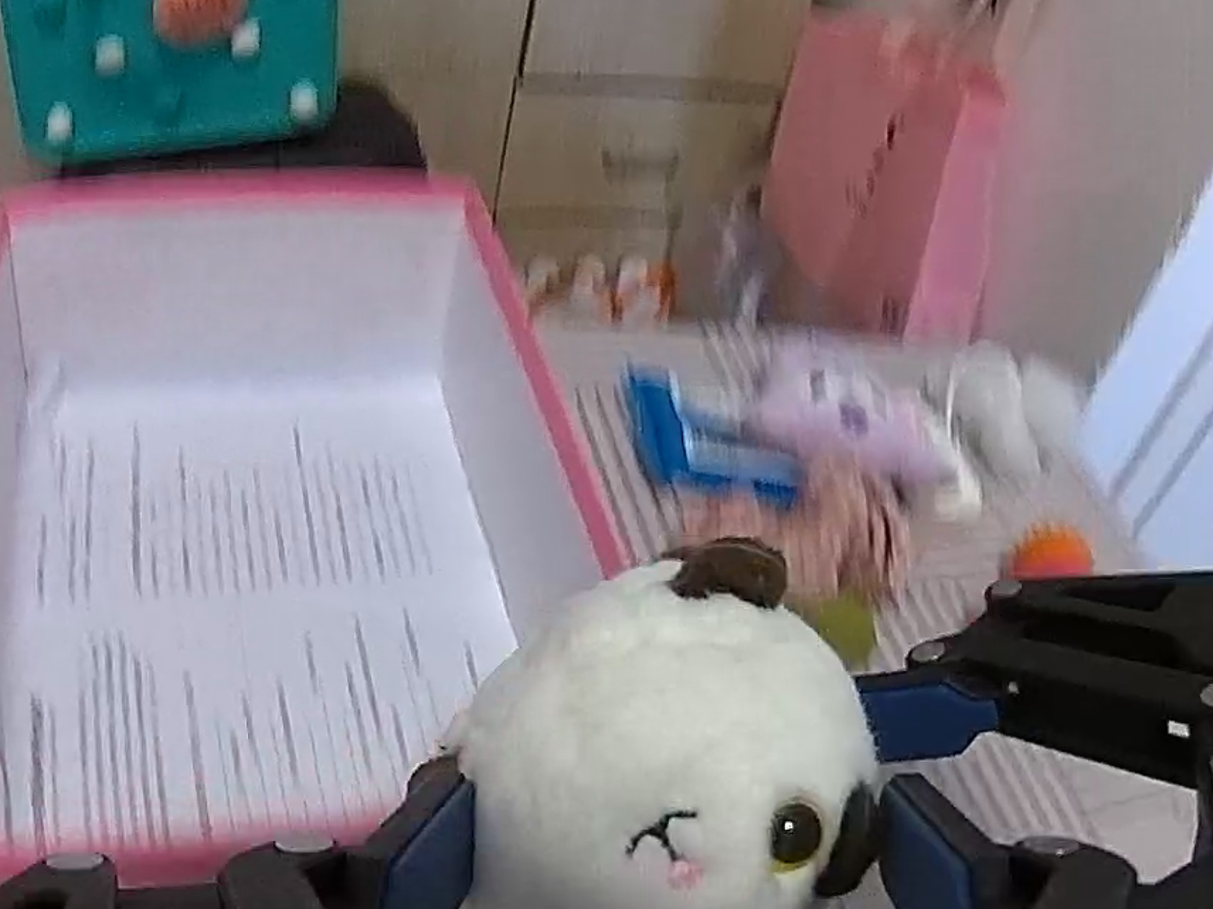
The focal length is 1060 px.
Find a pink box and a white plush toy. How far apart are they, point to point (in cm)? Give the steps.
Pink box: pixel (252, 476), depth ≈ 42.4 cm
White plush toy: pixel (670, 763), depth ≈ 13.1 cm
Difference across the image ≈ 18.7 cm
Depth difference = 42.4 - 13.1 = 29.3 cm
Distance = sqrt(difference across the image^2 + depth difference^2) = sqrt(18.7^2 + 29.3^2) = 34.8 cm
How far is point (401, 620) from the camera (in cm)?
39.7
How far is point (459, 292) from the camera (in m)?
0.440
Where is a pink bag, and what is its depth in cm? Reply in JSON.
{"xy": [890, 130], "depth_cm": 96.9}
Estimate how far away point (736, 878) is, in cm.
12.9
